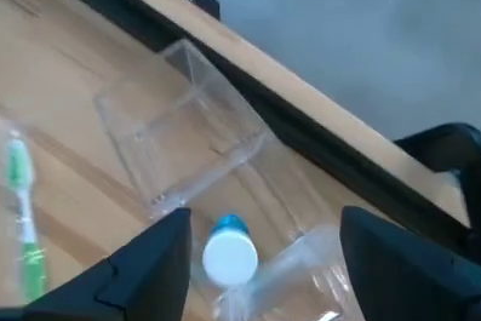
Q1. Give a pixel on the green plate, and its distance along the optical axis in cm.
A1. This photo doesn't show any green plate.

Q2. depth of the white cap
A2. I'd say 15.8 cm.

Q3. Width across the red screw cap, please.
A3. The camera can't see the red screw cap from here.

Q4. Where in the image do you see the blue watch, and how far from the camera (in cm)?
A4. I can't spot any blue watch.

